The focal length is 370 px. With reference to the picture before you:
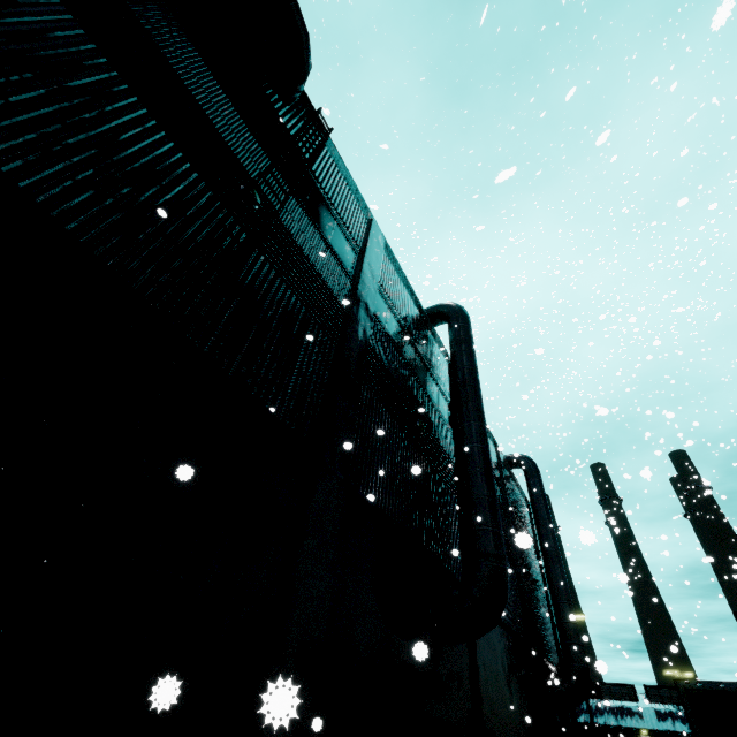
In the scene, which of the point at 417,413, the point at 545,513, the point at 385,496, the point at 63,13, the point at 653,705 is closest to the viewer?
the point at 63,13

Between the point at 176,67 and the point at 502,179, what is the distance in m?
7.50

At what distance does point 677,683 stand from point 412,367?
12.9 metres

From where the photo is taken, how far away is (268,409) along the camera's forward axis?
5984 millimetres

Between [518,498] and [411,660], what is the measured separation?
20224mm

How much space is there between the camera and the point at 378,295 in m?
12.6

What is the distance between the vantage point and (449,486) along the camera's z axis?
1292 centimetres

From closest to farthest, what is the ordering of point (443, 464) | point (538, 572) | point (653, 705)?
point (443, 464)
point (538, 572)
point (653, 705)

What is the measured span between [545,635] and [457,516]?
43.5 feet

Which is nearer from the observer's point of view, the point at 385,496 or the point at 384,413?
the point at 385,496

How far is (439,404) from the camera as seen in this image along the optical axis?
15.2 m

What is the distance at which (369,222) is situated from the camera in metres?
13.2

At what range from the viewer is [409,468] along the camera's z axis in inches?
405

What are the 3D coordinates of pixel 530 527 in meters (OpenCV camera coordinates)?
(11.34, 11.18, 25.83)

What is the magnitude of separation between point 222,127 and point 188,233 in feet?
10.1

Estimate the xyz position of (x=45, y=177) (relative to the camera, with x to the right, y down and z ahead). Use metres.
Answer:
(-3.48, -2.05, 3.97)

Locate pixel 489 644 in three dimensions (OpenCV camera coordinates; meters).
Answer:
(3.92, 8.89, 11.88)

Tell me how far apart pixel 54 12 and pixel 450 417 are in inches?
591

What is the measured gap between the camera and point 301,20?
29.2 feet

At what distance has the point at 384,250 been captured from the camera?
1423cm

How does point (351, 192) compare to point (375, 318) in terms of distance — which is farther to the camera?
point (351, 192)

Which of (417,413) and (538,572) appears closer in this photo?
(417,413)

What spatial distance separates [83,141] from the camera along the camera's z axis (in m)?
4.48
